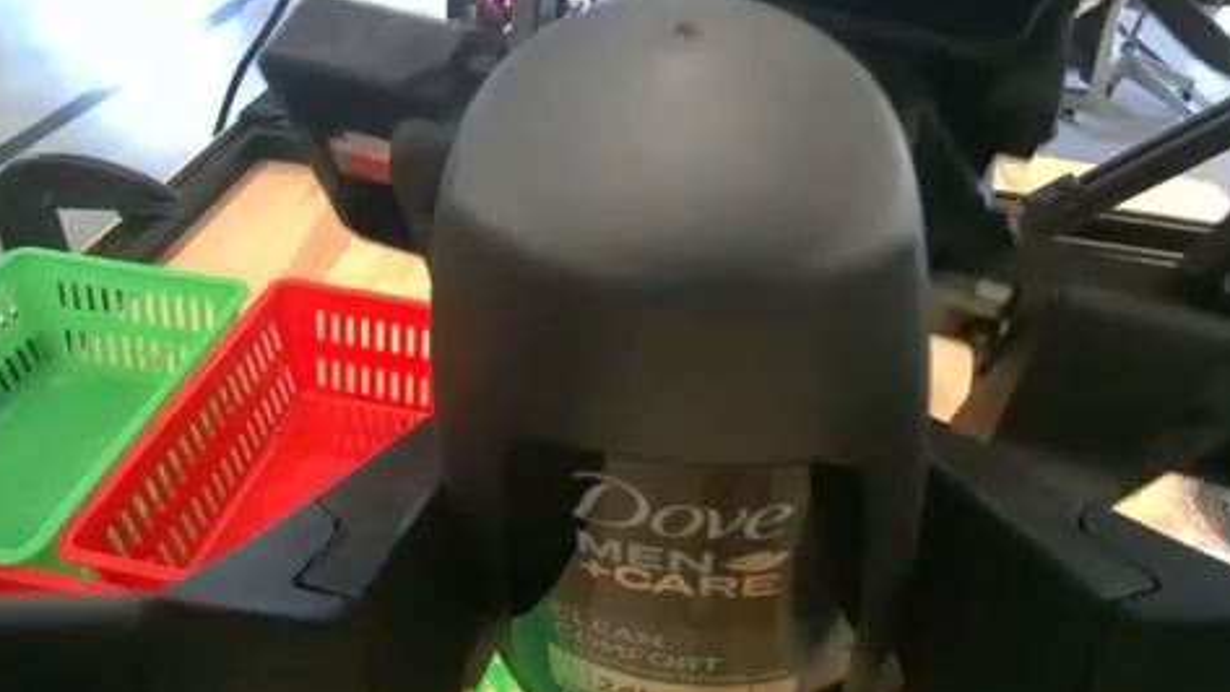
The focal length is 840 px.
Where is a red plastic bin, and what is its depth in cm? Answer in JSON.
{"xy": [308, 391], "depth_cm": 38.9}
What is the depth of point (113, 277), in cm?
37.5
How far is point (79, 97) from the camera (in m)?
2.46
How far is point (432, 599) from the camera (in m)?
0.07
